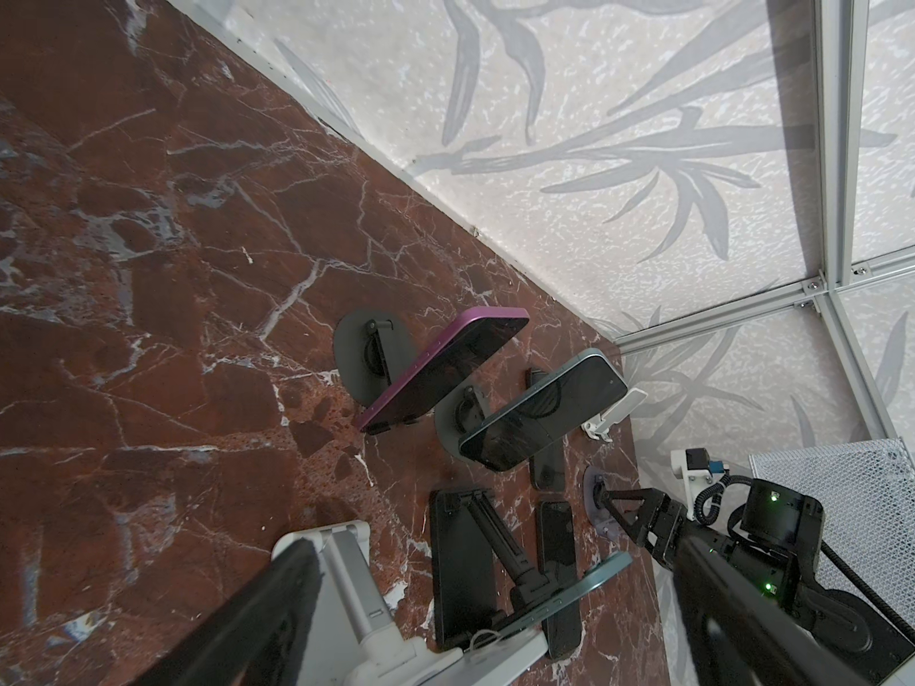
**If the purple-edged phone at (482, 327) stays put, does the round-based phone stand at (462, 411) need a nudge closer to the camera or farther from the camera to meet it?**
closer

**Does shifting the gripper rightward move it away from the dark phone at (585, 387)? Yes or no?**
no

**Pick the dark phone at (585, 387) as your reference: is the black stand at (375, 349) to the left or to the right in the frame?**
left

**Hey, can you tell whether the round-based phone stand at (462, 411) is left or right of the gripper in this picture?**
left

